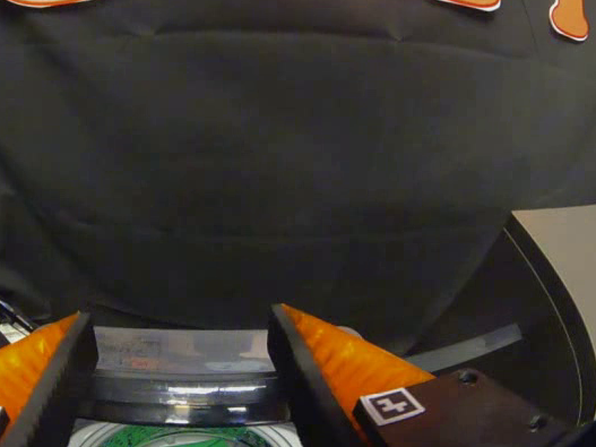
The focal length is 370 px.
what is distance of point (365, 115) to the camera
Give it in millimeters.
Around 501 millimeters.

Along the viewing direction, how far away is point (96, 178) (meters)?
Around 0.509 meters.

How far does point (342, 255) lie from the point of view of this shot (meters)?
Around 0.687 meters.

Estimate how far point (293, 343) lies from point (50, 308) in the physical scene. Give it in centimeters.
Around 81.5 centimeters.

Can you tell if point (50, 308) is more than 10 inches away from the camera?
Yes.

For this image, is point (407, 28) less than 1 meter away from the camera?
Yes.

